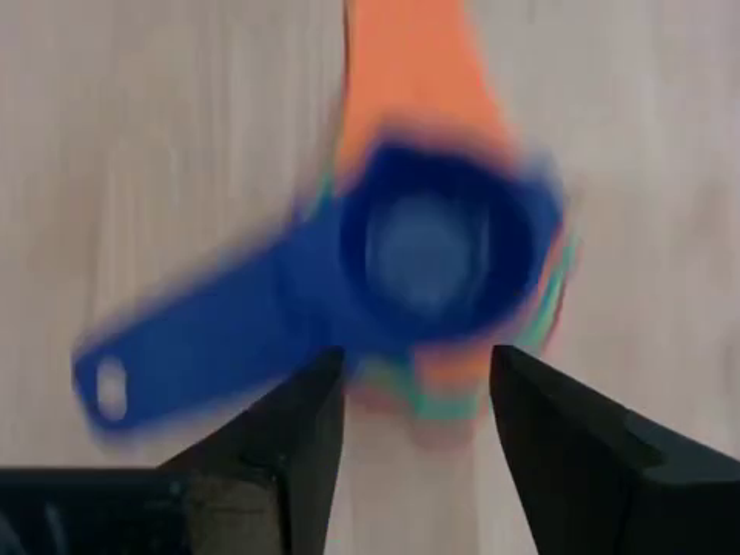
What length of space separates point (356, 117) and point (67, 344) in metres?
0.133

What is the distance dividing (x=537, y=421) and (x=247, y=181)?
0.461ft

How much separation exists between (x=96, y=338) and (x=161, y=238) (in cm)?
4.1

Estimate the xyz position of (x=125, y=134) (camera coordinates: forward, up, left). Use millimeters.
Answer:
(183, 53, 90)

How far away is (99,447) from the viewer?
16.5cm

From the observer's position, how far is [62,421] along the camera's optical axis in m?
0.165

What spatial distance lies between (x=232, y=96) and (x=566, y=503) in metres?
0.176

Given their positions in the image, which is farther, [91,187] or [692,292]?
[692,292]

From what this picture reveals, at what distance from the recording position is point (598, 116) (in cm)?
20.9

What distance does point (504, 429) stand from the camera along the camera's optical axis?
0.317ft

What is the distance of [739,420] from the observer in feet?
0.644

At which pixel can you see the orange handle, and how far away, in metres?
[410, 77], 0.201 metres

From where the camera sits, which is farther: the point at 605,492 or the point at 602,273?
the point at 602,273

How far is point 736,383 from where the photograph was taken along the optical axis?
0.652 feet

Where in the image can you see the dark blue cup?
(435, 253)

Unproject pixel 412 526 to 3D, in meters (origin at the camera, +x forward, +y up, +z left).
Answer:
(0.175, -0.088, -0.015)

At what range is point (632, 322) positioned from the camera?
0.197 m

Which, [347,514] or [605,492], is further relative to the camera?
[347,514]

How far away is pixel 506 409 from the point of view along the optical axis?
0.312 ft
